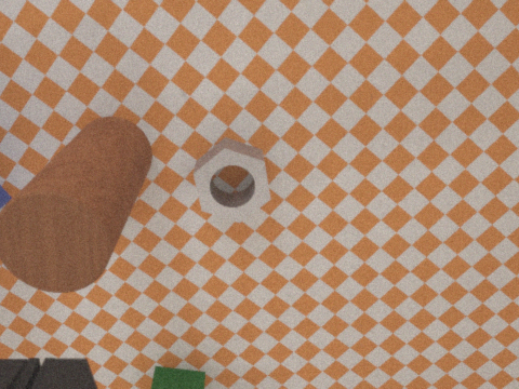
1. If you want to line up with the nut, is it a left or a right move?
right
2. Along the approach axis only, how far from the fingertips to the nut?
13.2 cm
3. is the spot at <506, 65> on the gripper's right side
Reply YES or NO.
YES
